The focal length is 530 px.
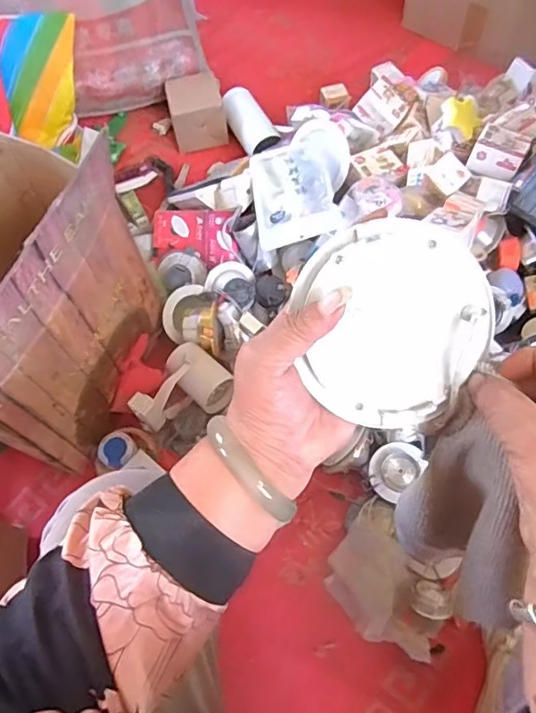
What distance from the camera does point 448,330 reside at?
11.48 inches

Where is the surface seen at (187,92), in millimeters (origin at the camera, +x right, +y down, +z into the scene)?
(-170, -560, 1113)

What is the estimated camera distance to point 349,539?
75.7 cm

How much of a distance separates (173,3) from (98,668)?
48.41 inches

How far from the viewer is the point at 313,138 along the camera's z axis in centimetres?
94.2

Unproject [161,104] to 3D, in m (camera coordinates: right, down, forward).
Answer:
(-0.243, -0.578, 1.205)

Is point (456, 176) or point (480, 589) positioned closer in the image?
point (480, 589)

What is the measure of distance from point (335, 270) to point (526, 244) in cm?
73.8

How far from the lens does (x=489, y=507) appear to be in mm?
295

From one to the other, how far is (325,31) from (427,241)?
132.0 cm

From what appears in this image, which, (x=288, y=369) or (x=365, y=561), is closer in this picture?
(x=288, y=369)

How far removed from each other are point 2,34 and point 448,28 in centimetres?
99.6

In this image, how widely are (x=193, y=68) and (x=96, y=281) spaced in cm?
73.6

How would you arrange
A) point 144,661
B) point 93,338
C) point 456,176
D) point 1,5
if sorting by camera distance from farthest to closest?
1. point 1,5
2. point 456,176
3. point 93,338
4. point 144,661

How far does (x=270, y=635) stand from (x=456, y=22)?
1.365 metres

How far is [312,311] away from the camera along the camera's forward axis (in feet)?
0.884

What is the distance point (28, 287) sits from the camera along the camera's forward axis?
0.516m

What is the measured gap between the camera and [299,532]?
80.1 centimetres

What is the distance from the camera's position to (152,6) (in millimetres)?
1082

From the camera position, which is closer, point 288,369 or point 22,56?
point 288,369

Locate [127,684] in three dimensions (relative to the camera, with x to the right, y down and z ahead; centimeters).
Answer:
(-7.2, 16.8, 27.0)

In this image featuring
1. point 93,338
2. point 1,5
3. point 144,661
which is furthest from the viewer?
point 1,5

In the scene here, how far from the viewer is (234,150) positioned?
3.870ft
